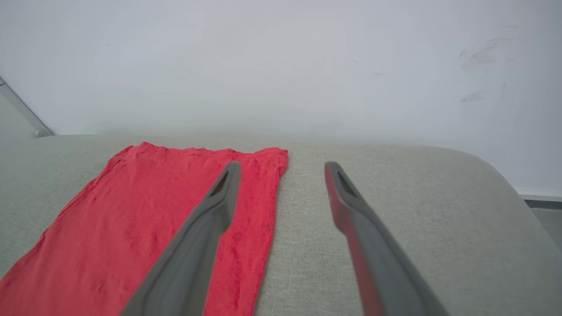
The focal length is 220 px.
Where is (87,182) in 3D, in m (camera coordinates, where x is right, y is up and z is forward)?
(-0.337, -0.046, 0.364)

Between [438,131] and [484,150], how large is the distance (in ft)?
0.47

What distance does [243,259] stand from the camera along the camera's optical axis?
0.24m

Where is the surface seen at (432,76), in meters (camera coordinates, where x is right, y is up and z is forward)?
(0.314, 0.165, 0.434)

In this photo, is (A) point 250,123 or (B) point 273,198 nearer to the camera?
(B) point 273,198

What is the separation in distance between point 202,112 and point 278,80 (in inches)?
9.49

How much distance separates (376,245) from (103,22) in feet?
2.27

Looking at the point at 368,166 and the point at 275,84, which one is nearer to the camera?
the point at 368,166

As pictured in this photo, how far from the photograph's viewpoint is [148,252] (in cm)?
25.9

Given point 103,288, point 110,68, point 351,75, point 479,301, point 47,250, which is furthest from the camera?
point 110,68

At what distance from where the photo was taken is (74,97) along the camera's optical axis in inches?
25.75

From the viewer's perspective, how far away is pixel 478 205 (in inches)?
11.22

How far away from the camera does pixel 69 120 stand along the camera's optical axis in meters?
0.73

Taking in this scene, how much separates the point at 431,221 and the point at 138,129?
80.6 centimetres

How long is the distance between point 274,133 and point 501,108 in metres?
0.53

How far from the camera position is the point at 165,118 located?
0.64m

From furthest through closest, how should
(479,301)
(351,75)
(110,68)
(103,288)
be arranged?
(110,68), (351,75), (103,288), (479,301)

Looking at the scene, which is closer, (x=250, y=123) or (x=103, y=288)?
(x=103, y=288)

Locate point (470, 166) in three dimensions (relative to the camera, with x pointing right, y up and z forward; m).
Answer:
(0.321, -0.018, 0.351)

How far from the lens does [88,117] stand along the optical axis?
2.310 ft

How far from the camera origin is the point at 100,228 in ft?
0.95

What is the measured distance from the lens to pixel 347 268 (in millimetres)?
232

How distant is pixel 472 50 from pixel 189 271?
22.06 inches
